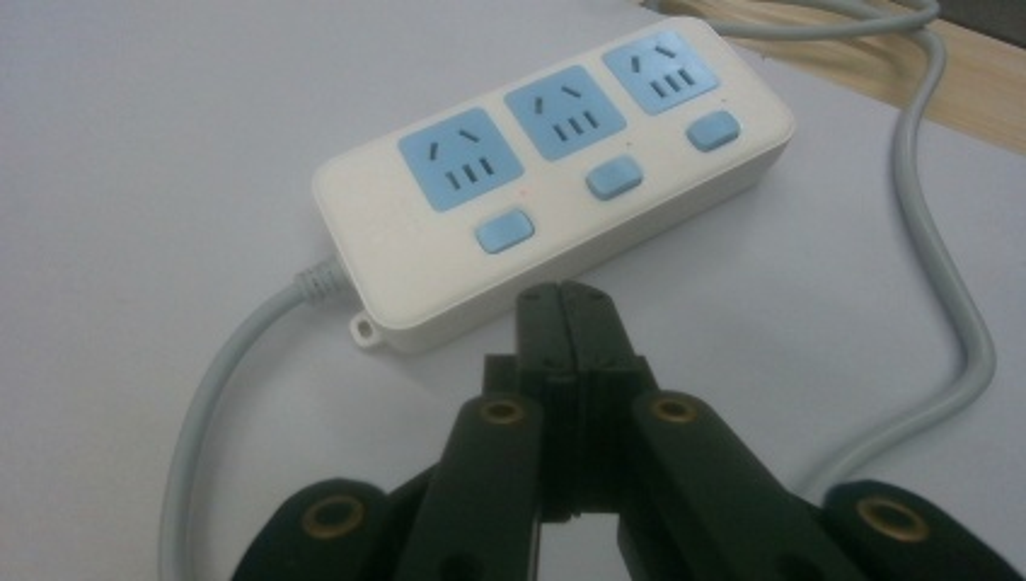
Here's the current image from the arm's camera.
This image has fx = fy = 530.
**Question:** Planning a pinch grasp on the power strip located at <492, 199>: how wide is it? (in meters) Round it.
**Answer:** Somewhere near 0.07 m.

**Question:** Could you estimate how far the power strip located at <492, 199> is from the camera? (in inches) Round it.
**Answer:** The camera is 7 in from the power strip located at <492, 199>.

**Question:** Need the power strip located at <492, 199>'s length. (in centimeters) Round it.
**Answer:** 16 cm end to end.

